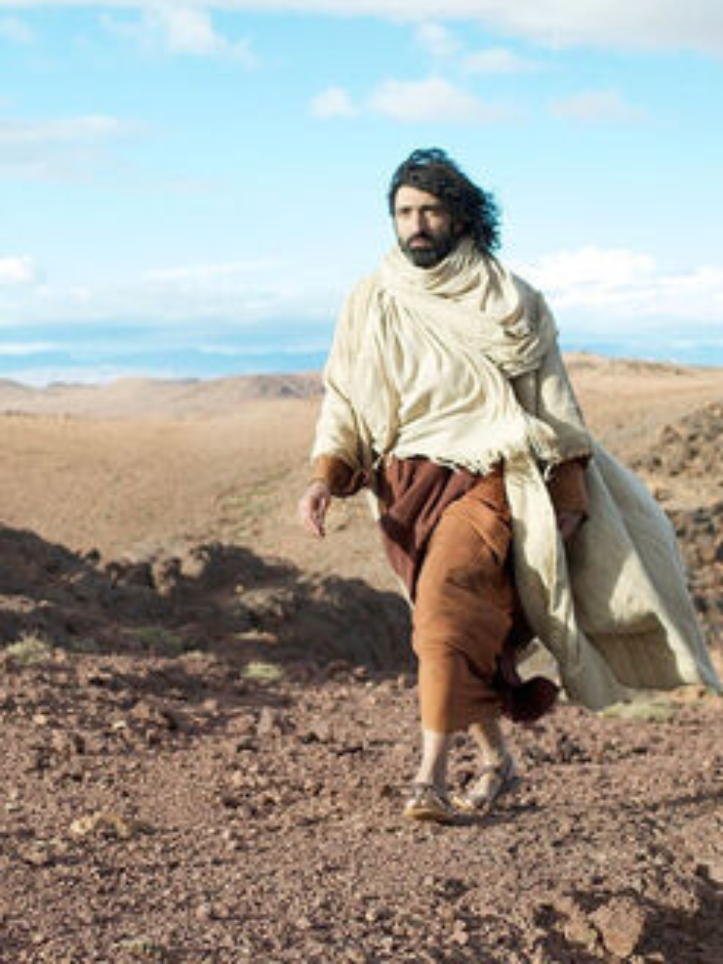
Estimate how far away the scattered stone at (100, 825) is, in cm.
519.1
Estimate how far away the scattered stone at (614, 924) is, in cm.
461.7
